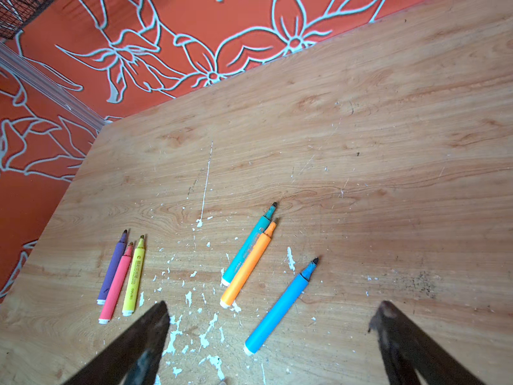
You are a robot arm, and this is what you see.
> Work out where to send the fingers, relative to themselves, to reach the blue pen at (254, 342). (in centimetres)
Head 1.7 cm to the left, 15.8 cm down and 7.9 cm forward.
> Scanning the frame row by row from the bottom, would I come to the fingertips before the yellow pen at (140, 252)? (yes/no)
Yes.
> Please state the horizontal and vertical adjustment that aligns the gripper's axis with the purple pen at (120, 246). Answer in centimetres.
The sideways and vertical offset from the gripper's axis to the purple pen at (120, 246) is 28.3 cm to the left and 19.0 cm down.
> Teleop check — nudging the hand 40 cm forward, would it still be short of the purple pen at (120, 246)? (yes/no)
No
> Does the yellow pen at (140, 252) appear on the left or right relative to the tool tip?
My answer: left.
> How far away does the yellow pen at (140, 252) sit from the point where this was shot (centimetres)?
Somewhere near 38.5 cm.
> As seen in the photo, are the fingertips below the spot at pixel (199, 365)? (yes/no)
No.
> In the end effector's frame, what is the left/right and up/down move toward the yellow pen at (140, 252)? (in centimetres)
The sideways and vertical offset from the gripper's axis to the yellow pen at (140, 252) is 22.9 cm to the left and 18.0 cm down.
